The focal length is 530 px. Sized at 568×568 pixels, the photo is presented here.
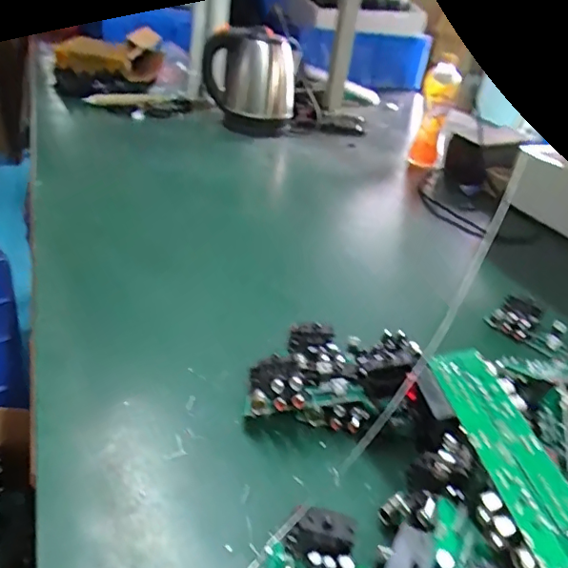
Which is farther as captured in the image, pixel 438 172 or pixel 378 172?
pixel 378 172

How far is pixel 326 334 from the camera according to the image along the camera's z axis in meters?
0.499

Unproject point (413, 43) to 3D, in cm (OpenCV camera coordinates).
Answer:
(38.8, -72.3, 159.0)

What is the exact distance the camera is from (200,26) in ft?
3.664

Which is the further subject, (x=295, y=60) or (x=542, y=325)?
(x=295, y=60)

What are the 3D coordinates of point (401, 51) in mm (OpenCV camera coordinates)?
(355, -700, 1596)

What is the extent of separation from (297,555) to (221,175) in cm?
84.5

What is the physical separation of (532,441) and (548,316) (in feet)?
1.104

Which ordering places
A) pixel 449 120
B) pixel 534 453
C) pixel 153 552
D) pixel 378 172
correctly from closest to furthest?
1. pixel 534 453
2. pixel 153 552
3. pixel 449 120
4. pixel 378 172

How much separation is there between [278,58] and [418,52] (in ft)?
2.389

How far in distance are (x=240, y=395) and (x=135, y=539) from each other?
0.142 metres

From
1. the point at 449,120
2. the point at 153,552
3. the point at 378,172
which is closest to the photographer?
the point at 153,552

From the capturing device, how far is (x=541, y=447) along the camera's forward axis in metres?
0.300

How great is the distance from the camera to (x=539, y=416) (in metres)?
0.403

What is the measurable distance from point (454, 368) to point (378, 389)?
0.240ft

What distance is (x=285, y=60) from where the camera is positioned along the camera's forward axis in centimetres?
108.3

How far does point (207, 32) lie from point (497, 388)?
3.390ft

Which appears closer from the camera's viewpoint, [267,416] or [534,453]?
[534,453]

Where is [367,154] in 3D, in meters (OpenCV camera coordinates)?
(0.187, -0.290, 1.190)

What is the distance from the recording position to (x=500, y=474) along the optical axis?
286 mm

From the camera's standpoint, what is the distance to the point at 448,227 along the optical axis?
2.839ft

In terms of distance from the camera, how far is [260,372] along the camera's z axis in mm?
437

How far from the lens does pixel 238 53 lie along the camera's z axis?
107.8cm
